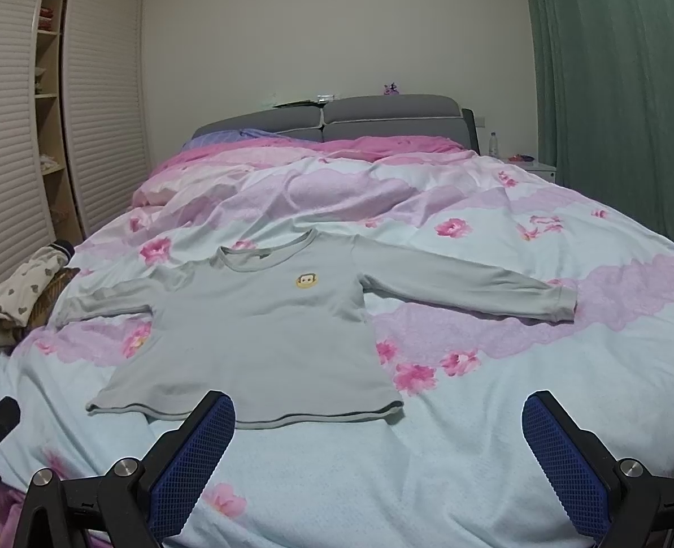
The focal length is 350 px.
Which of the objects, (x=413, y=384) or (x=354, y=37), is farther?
(x=354, y=37)

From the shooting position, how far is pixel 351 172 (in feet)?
2.279

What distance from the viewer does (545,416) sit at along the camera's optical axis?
3.21 inches

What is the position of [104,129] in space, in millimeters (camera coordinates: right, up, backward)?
(-1543, 944, -1761)

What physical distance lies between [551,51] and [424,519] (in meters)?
2.564

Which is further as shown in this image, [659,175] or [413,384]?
[659,175]

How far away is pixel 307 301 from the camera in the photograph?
457 mm

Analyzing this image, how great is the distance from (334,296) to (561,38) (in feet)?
7.602

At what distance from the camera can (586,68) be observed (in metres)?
1.369

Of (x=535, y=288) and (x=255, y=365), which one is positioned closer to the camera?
(x=255, y=365)

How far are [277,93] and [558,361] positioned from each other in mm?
2447

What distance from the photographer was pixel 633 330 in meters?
0.295

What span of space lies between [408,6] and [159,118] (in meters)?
1.998

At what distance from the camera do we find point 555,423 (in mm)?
75

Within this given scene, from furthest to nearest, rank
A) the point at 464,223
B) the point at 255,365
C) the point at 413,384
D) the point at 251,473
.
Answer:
1. the point at 464,223
2. the point at 255,365
3. the point at 413,384
4. the point at 251,473

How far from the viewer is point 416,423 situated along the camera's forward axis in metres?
0.261

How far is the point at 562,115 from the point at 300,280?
7.254ft

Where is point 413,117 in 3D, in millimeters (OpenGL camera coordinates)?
(453, 986, -1990)

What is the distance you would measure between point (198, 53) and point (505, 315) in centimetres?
270.1

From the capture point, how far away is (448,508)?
18.3 centimetres

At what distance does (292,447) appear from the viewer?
0.811 ft

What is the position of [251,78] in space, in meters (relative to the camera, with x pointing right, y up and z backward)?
(-0.643, 1.390, -2.161)

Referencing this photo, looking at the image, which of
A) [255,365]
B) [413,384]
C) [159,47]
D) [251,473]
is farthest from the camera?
[159,47]
